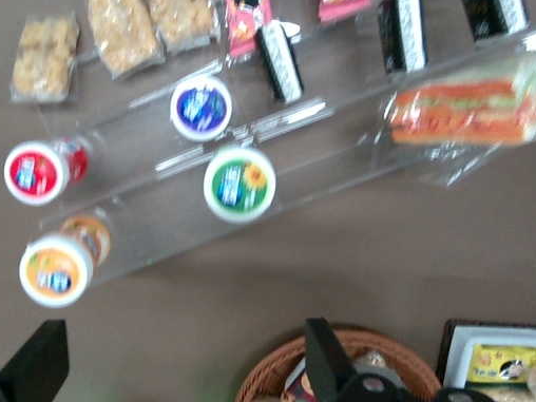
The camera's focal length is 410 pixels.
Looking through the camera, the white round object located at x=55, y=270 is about 32.1 cm away.
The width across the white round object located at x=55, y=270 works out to 5.6 cm.
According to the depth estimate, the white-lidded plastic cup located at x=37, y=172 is 37.1 cm from the camera.
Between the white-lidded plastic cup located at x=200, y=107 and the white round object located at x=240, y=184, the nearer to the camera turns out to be the white round object.
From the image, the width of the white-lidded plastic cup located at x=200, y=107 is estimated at 5.4 cm.
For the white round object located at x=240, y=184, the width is 5.5 cm.
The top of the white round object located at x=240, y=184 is 23.2 cm above the table.
